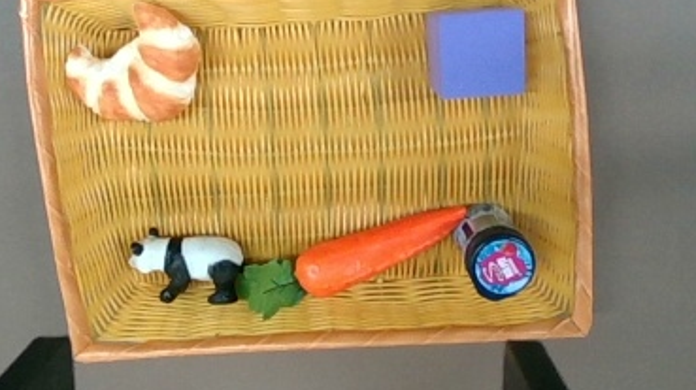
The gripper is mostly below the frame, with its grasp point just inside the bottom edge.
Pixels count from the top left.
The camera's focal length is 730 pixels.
[request] fingertips—the basket at (317,136) distance?
a) 19.9 centimeters
b) 4.3 centimeters
c) 9.2 centimeters
d) 43.1 centimeters
[reply] d
